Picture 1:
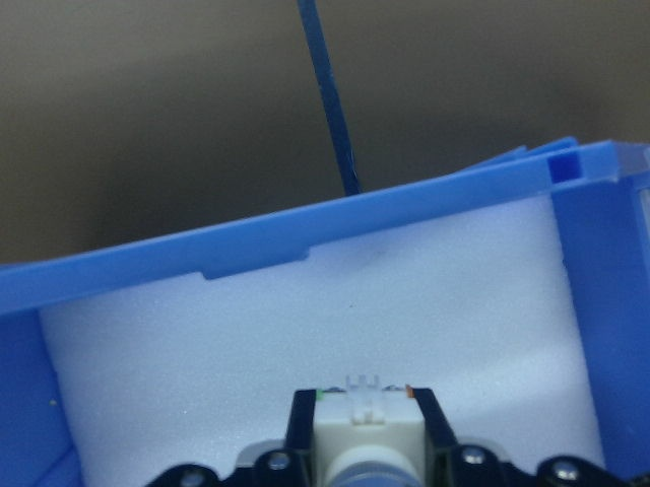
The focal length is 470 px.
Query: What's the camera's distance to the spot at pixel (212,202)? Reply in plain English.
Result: The distance from the camera to the spot at pixel (212,202) is 10.8 in.
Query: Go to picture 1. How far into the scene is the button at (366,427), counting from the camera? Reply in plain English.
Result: The scene depth at the button at (366,427) is 5.3 in.
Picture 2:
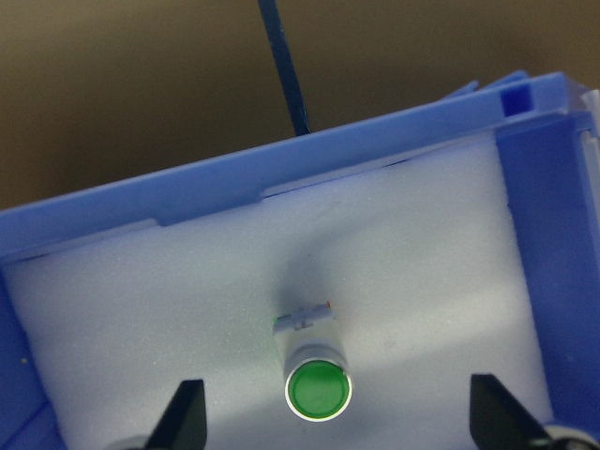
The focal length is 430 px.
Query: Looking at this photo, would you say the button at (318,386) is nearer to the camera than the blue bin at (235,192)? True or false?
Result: false
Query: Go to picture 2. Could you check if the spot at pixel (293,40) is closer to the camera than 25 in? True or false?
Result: true
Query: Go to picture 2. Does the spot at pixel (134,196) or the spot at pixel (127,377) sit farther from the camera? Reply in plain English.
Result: Of the spot at pixel (134,196) and the spot at pixel (127,377), the one with the larger depth is the spot at pixel (127,377).
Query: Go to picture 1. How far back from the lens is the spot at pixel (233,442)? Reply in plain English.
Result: Seen from the camera, the spot at pixel (233,442) lies at a depth of 10.7 in.
